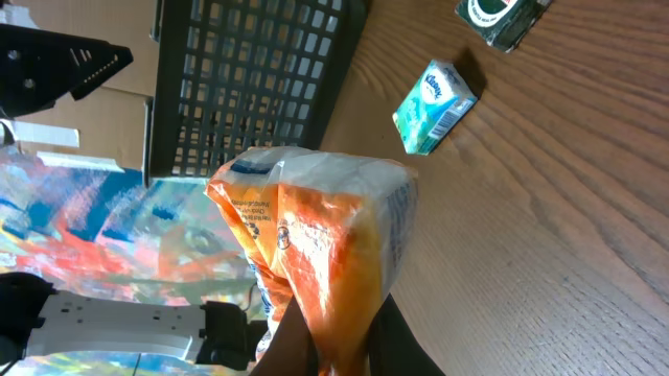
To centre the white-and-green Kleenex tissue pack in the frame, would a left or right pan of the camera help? right
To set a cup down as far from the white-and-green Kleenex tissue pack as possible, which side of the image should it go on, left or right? left
